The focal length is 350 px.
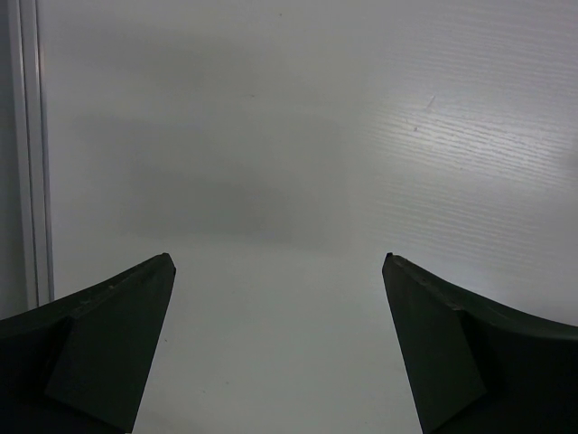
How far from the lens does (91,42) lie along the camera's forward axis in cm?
25.5

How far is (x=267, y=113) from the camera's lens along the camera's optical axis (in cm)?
25.7

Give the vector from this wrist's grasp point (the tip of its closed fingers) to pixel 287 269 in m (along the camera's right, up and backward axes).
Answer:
(0.003, -0.024, -0.141)

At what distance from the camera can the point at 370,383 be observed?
12.35 inches

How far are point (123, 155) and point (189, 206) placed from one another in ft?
0.21

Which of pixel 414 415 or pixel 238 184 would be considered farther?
pixel 414 415

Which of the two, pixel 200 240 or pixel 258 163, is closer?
pixel 258 163

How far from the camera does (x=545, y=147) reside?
244 mm

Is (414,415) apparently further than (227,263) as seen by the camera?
Yes

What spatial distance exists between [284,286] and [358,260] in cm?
6.5

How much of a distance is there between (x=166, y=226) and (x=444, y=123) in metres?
0.23

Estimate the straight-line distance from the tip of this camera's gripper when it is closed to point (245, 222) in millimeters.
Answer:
138

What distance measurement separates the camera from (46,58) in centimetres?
26.2

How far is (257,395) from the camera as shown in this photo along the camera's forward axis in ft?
1.08

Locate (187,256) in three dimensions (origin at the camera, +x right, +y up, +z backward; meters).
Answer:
(-0.088, -0.032, -0.296)

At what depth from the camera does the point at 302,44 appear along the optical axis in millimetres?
242

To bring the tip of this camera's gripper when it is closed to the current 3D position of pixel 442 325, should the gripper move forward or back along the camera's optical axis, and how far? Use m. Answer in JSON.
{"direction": "back", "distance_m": 0.059}

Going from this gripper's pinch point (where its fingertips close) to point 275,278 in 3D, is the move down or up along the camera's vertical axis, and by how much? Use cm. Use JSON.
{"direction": "down", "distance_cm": 3.2}

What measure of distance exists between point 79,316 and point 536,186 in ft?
0.94

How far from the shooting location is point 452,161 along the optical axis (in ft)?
0.83

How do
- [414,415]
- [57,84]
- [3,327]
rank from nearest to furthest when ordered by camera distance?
[3,327] < [57,84] < [414,415]

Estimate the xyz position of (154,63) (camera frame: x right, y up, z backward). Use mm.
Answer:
(-100, 112, -255)

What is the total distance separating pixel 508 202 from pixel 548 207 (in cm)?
2.8

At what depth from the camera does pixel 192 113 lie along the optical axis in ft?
0.86

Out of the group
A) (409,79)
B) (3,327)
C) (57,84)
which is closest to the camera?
(3,327)

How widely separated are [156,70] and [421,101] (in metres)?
0.19

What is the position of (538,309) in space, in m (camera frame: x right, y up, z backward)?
(0.195, -0.073, -0.278)
